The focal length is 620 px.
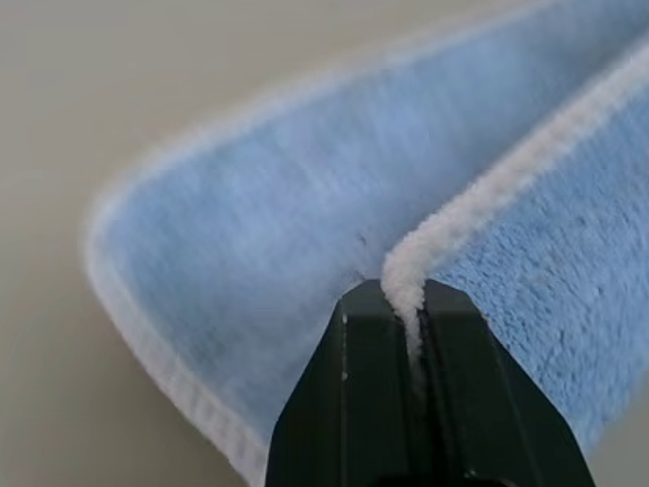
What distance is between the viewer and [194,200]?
14.9 centimetres

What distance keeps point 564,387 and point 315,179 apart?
0.081 meters

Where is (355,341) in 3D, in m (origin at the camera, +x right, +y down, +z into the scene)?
(0.004, 0.011, 0.072)

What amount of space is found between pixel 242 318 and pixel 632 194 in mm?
83

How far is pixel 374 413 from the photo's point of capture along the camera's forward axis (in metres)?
0.062

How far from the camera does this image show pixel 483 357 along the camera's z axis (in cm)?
7.1

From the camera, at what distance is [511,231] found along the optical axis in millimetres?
106

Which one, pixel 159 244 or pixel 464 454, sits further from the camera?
pixel 159 244

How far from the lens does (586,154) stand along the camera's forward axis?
0.119 meters

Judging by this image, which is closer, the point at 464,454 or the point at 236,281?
the point at 464,454

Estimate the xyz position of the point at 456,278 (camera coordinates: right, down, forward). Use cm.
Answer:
(2.1, 0.6, 9.6)

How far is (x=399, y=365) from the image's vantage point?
70mm

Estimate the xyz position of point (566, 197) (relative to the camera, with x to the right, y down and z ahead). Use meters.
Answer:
(0.044, -0.009, 0.113)

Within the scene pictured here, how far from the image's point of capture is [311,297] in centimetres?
13.6

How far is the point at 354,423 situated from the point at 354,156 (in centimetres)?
11.2

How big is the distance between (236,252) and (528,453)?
0.314ft

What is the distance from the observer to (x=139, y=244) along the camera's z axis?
14.1 centimetres

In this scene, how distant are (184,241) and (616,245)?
0.092 meters

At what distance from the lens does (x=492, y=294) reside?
99mm
